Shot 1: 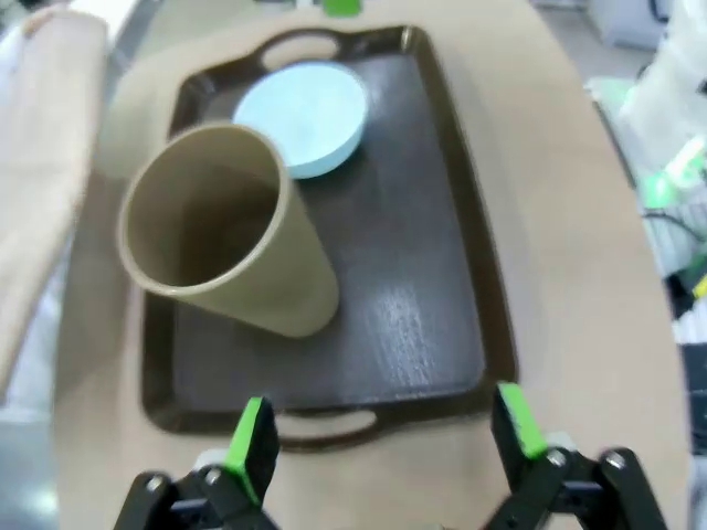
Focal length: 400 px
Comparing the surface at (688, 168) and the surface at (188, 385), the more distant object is the surface at (688, 168).
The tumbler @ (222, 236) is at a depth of 0.25 meters.
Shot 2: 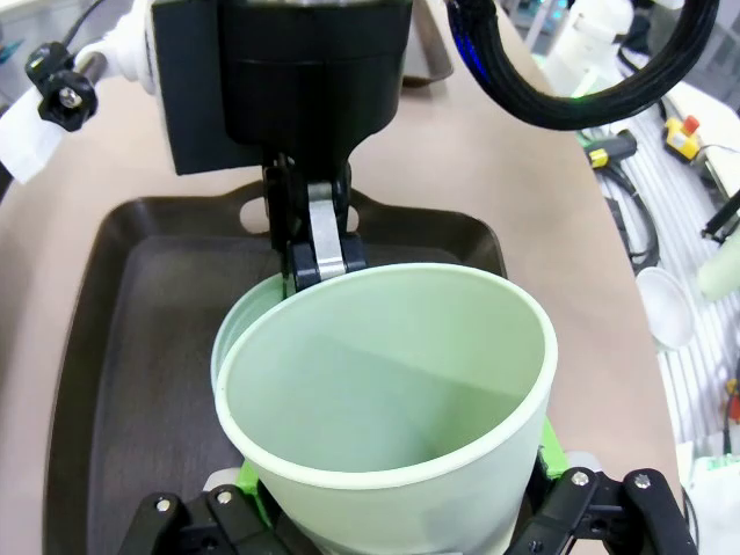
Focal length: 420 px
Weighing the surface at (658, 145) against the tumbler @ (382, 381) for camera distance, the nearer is the tumbler @ (382, 381).
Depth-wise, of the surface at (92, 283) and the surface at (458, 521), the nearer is the surface at (458, 521).
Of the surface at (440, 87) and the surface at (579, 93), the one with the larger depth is the surface at (579, 93).
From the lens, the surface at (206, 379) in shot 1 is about 0.30 meters away.
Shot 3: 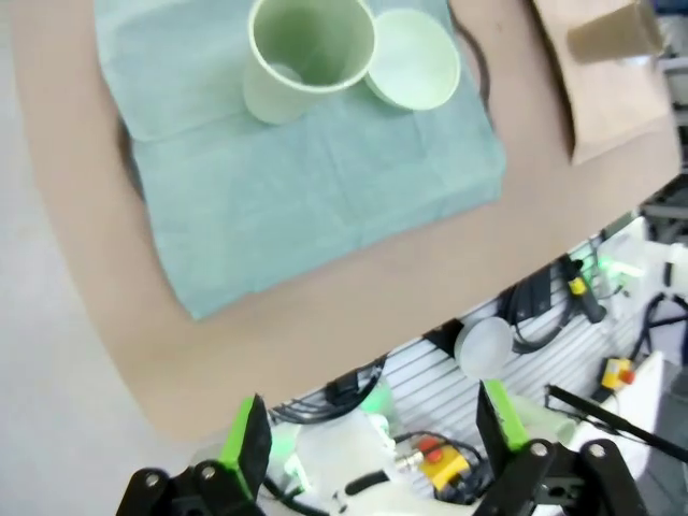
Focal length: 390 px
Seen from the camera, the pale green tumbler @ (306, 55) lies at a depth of 0.33 meters.
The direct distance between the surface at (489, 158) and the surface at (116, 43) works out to 0.43 meters.
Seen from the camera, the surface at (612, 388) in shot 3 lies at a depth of 0.83 meters.
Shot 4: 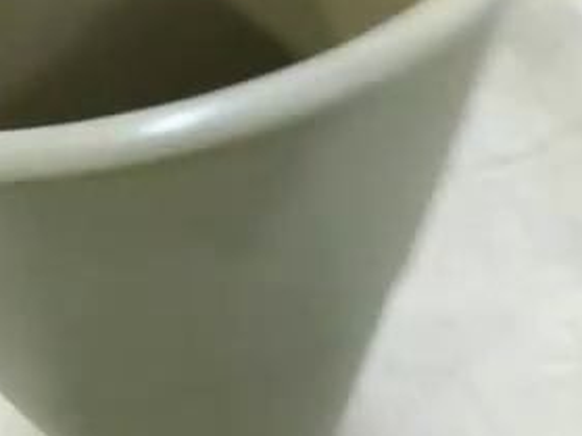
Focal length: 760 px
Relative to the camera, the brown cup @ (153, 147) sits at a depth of 0.05 meters.
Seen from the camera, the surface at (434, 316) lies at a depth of 0.22 meters.
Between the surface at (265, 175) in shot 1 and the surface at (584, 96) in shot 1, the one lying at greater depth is the surface at (584, 96) in shot 1.
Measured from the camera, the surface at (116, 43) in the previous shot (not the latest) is 0.29 meters away.
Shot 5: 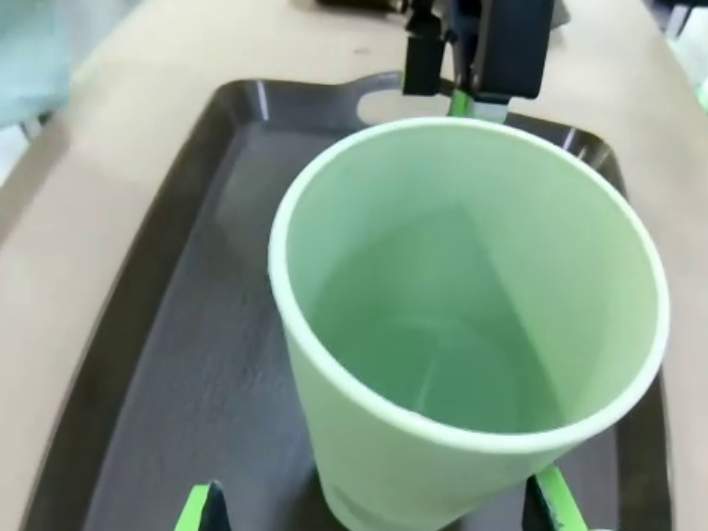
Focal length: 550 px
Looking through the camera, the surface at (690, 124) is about 0.45 meters away.
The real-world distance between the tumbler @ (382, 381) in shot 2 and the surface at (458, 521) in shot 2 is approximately 0.07 meters.
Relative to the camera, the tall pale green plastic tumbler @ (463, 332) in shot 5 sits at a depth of 0.16 meters.
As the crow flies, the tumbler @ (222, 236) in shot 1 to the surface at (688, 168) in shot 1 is 0.59 meters.
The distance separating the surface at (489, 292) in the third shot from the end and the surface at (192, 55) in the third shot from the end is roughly 0.46 meters.
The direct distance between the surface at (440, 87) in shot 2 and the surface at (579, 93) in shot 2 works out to 0.43 meters.
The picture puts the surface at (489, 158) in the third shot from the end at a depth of 0.44 meters.
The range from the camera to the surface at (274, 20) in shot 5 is 0.50 meters.
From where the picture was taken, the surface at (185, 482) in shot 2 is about 0.21 meters away.
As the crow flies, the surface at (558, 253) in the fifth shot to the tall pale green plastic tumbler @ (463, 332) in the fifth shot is 0.04 meters.
